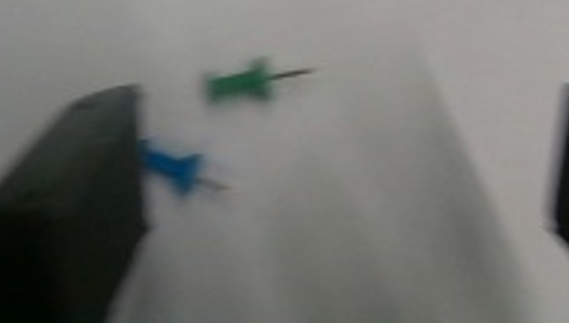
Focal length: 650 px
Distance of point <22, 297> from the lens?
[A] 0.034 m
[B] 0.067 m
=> B
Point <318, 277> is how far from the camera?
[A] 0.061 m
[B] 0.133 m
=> B
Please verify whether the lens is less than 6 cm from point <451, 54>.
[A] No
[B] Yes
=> A
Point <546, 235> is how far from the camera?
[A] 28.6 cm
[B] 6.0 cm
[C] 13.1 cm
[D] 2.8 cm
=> C
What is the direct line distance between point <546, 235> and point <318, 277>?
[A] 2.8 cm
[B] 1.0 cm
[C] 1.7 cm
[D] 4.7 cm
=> D
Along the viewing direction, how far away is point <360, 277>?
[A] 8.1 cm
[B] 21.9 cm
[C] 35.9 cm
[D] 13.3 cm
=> D
